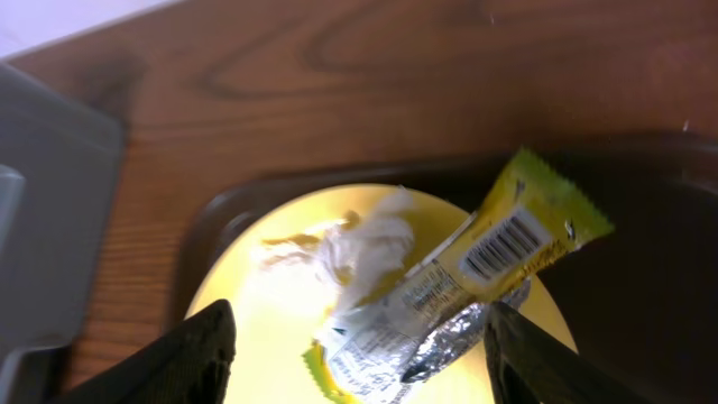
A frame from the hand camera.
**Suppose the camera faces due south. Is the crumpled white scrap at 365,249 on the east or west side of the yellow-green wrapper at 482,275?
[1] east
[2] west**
1

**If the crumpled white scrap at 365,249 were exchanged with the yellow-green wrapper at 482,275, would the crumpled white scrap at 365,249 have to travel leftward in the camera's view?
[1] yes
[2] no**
2

